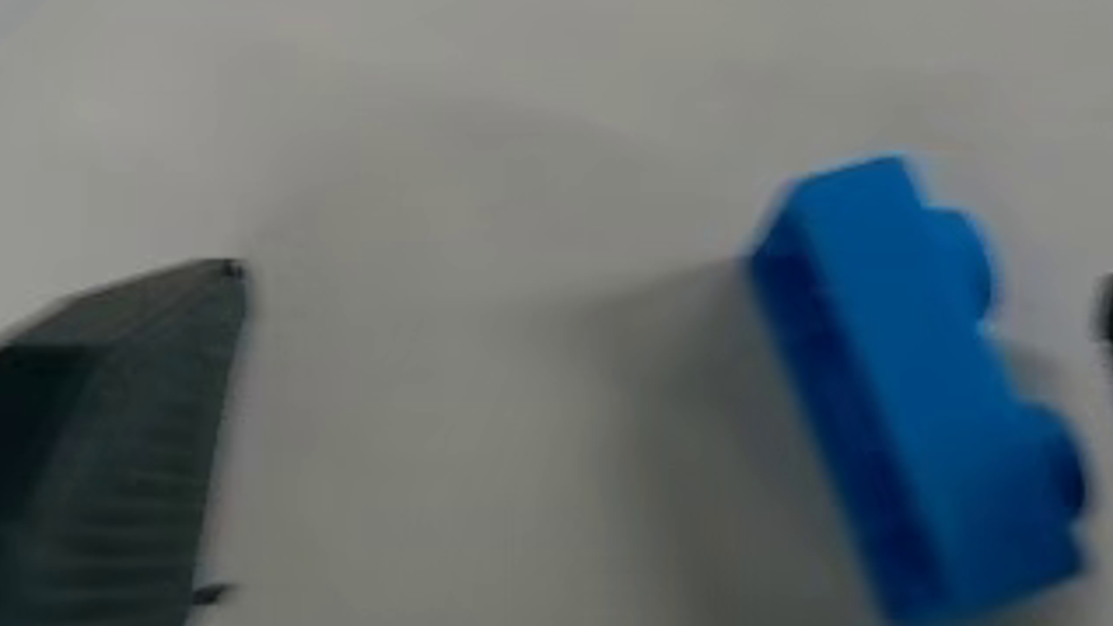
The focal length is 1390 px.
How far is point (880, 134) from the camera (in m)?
0.113
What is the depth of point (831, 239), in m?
0.099
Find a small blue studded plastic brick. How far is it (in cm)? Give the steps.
Location: (925, 389)
Opposite edges: (834, 170), (1008, 601)
Span in pixels = √((1008 - 834)² + (601 - 170)²) = 465 px
True span ≈ 3.2 cm
Distance from the camera = focal length × true span / span in pixels = 1390 × 3.2 / 465 = 9.6 cm
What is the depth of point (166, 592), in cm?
8.0
